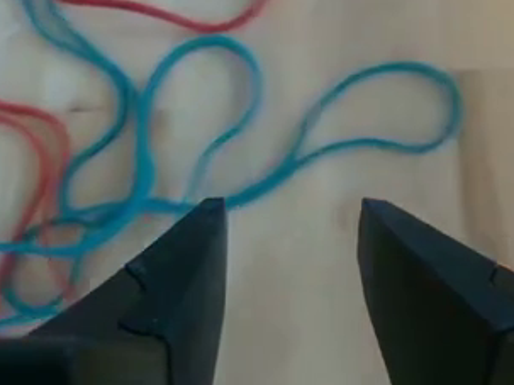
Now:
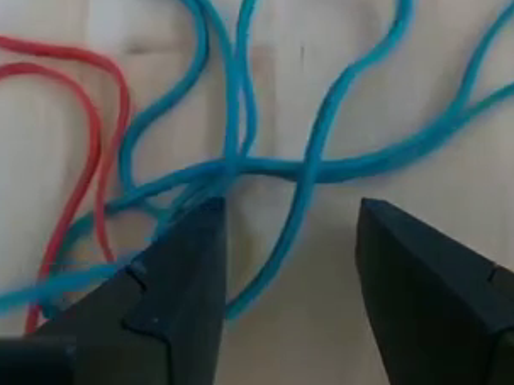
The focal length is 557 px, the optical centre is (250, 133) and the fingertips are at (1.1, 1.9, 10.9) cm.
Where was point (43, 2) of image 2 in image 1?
[10, 71]
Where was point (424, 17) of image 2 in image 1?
[272, 99]
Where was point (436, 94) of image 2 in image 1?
[276, 151]
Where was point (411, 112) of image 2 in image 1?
[260, 163]
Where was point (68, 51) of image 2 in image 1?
[25, 108]
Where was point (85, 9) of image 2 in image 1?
[41, 78]
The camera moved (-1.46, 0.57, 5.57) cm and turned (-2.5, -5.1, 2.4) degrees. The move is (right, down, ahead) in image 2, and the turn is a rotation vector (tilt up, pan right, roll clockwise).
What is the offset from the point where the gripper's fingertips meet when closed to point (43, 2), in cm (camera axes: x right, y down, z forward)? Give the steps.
In image 1: (10, 71)
Lens distortion: small
With the camera's turn undone = (10, 71) rotated by (2.5, 5.1, -2.4) degrees = (63, 58)
Disparity in y = 58 - 2 = 56 px
Pixels from centre = 58 - 133 = -75 px
Depth = (focal length * move down - pixels from centre * move ahead) / disparity = (557 * 0.57 - (-75) * 5.57) / 56 = (317.49 - (-417.75)) / 56 = 735.24 / 56 = 13.1 cm
Right of the camera = (x - centre x) * depth / focal length = (43 - 250) * 13.1 / 557 = -4.9 cm
Down from the camera = (y - centre y) * depth / focal length = (2 - 133) * 13.1 / 557 = -3.1 cm
Offset = (right, down, depth) - fingertips = (-4.9, -3.1, 13.1) - (1.1, 1.9, 10.9) = (-6.0, -5.0, 2.2) cm
Between the fingers? no
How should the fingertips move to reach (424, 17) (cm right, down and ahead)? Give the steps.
In image 1: (272, 99)
Lens distortion: small
With the camera's turn undone = (272, 99) rotated by (2.5, 5.1, -2.4) degrees = (320, 72)
Disparity in x = 320 - 424 = -104 px
Pixels from centre = 320 - 250 = 70 px
Depth = (focal length * move right - pixels from centre * move ahead) / disparity = (557 * (-1.46) - 70 * 5.57) / (-104) = (-813.22 - 389.9) / (-104) = -1203.12 / (-104) = 11.6 cm
Right of the camera = (x - centre x) * depth / focal length = (424 - 250) * 11.6 / 557 = 3.6 cm
Down from the camera = (y - centre y) * depth / focal length = (17 - 133) * 11.6 / 557 = -2.4 cm
Offset = (right, down, depth) - fingertips = (3.6, -2.4, 11.6) - (1.1, 1.9, 10.9) = (2.5, -4.3, 0.7) cm
Between the fingers? no
